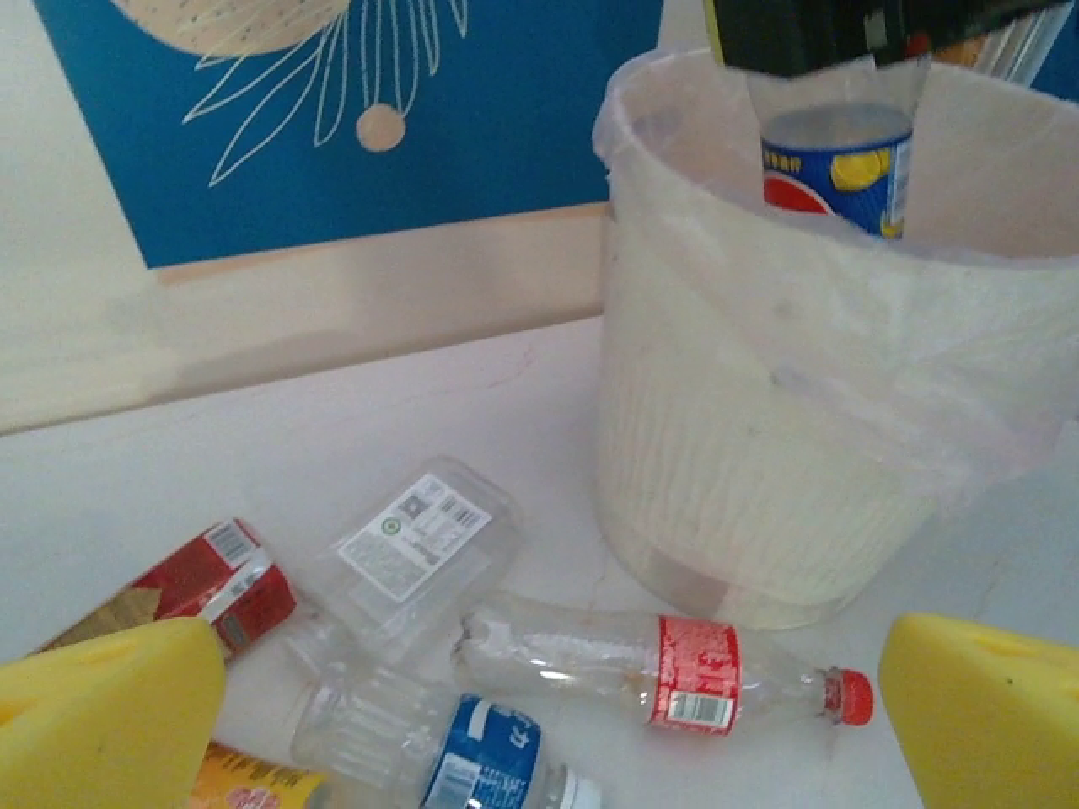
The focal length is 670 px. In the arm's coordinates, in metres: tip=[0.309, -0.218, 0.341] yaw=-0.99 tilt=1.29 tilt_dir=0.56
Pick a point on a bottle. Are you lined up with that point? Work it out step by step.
Bottle: pixel (835, 169)
Going straight down, the gripper lands: below the picture
Error right in the picture ~ 0.113 m
Error up in the picture ~ 0.203 m
Picture right, in the arm's axes = (cos(yaw), sin(yaw)) = (cos(-0.99), sin(-0.99)) = (0.549, -0.836)
Picture up, in the arm's axes = (-sin(yaw), cos(yaw)) = (0.836, 0.549)
Move = error right * picture right + error up * picture up = 0.113 * (0.549, -0.836) + 0.203 * (0.836, 0.549) = (0.232, 0.017) m
Goal = tip + move = (0.309, -0.218) + (0.232, 0.017) = (0.541, -0.201) m
Distance to move = sqrt(0.232**2 + 0.017**2) = 0.233 m
Lined up (within 0.02 m)? 0.233 >= 0.02, so no
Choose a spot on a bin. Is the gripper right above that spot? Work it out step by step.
Bin: pixel (742, 457)
Going straight down, the gripper lands: below the picture
Error right in the picture ~ 0.106 m
Error up in the picture ~ 0.178 m
Picture right, in the arm's axes = (cos(yaw), sin(yaw)) = (cos(-0.99), sin(-0.99)) = (0.549, -0.836)
Picture up, in the arm's axes = (-sin(yaw), cos(yaw)) = (0.836, 0.549)
Move = error right * picture right + error up * picture up = 0.106 * (0.549, -0.836) + 0.178 * (0.836, 0.549) = (0.207, 0.009) m
Goal = tip + move = (0.309, -0.218) + (0.207, 0.009) = (0.516, -0.209) m
Distance to move = sqrt(0.207**2 + 0.009**2) = 0.207 m
Lined up (within 0.02 m)? 0.207 >= 0.02, so no
